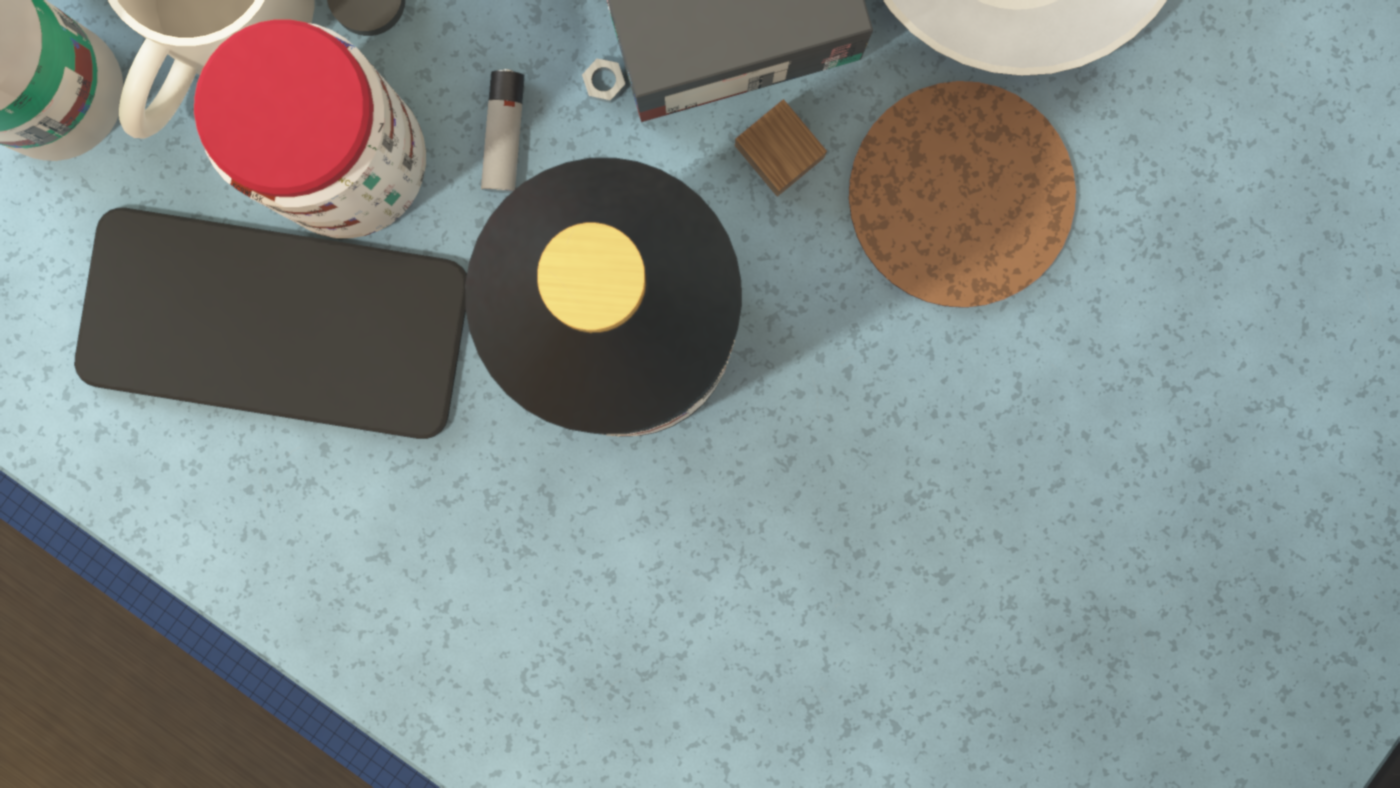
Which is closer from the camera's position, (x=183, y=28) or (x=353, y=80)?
(x=353, y=80)

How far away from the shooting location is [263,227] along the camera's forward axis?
926 mm

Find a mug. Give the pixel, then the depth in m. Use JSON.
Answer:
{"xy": [184, 50], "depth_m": 0.854}

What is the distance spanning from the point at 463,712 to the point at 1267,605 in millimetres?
342

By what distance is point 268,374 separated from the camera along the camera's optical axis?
916mm

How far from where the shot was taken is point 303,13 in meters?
0.909

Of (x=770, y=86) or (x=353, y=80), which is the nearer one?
(x=353, y=80)

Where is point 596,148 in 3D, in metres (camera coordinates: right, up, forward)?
(-0.044, 0.104, 0.926)

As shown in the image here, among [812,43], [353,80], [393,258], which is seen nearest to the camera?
[353,80]

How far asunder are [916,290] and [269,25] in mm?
296

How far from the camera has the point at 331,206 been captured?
32.15 inches

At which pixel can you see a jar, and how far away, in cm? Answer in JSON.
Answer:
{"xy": [309, 128], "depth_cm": 77.9}

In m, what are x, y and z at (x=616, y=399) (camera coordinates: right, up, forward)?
(-0.026, -0.002, 0.672)

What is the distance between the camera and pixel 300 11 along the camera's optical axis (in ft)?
2.961

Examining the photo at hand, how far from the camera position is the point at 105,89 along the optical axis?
0.900 meters

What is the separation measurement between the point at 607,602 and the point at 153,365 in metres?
0.215

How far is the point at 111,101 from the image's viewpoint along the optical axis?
911 mm

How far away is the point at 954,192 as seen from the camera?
0.922m

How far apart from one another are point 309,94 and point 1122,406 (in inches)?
14.45
